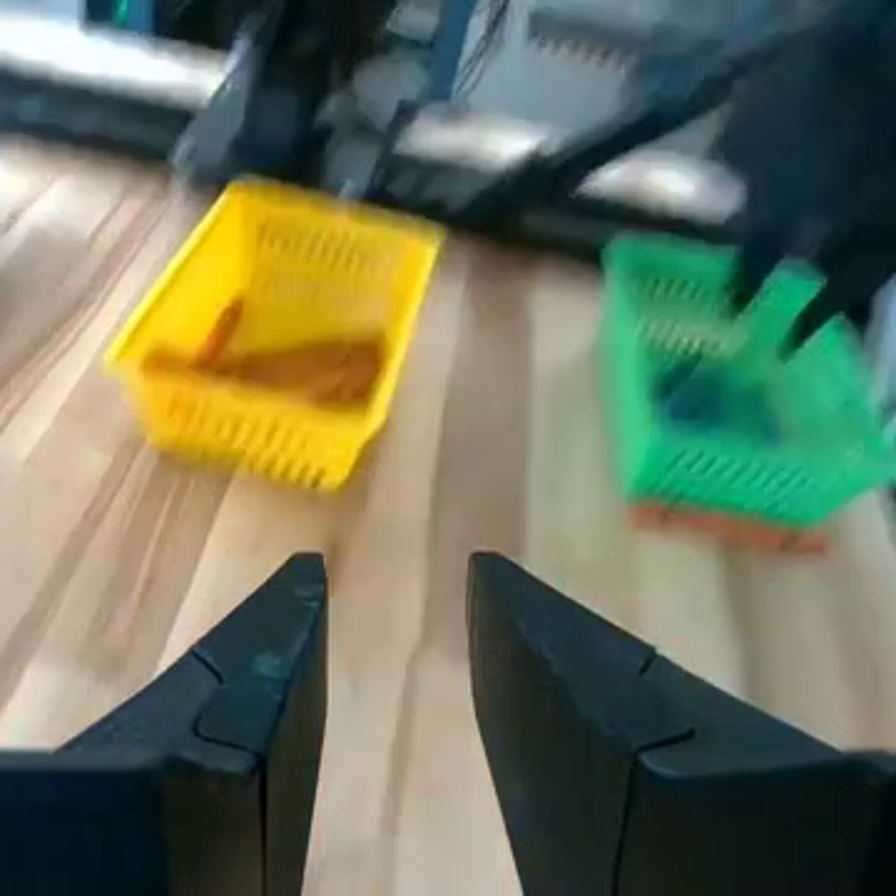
**Question:** How far is it, along the gripper's heading, from the fingertips to the yellow tray at (277, 322)?
**Answer:** 34.1 cm

**Question:** Sideways distance, fingertips to the yellow tray at (277, 322)?
**Answer:** Left by 4.1 cm

